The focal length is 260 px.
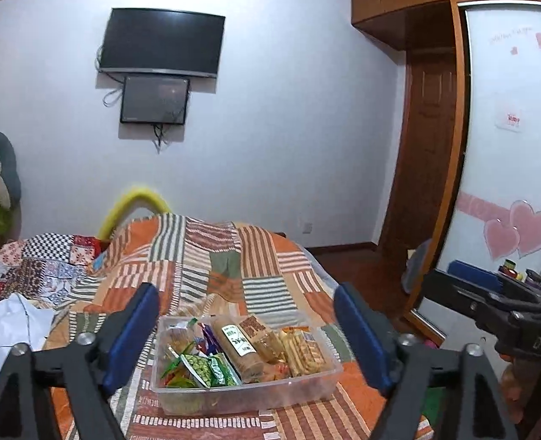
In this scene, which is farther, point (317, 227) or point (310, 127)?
point (317, 227)

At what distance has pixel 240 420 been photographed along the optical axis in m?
0.277

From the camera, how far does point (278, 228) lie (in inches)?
79.30

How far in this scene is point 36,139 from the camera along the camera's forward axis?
104.5 centimetres

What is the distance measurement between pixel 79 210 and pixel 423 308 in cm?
223.0

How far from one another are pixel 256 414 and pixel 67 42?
1.907m

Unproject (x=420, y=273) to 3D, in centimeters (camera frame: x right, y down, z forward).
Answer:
(88.4, 31.0, 132.4)

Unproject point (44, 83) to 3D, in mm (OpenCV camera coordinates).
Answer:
(-1340, -834, 952)

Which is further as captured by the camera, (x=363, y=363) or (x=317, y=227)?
(x=317, y=227)

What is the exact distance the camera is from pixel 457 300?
11.1 centimetres

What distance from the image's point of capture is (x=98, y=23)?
0.967 meters

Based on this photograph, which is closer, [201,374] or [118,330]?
[118,330]

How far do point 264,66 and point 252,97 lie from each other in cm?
23.9

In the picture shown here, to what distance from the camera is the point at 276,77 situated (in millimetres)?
1586

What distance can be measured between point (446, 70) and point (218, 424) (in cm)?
252.6

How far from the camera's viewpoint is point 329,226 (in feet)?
7.352

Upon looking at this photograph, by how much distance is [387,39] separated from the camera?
1.753m
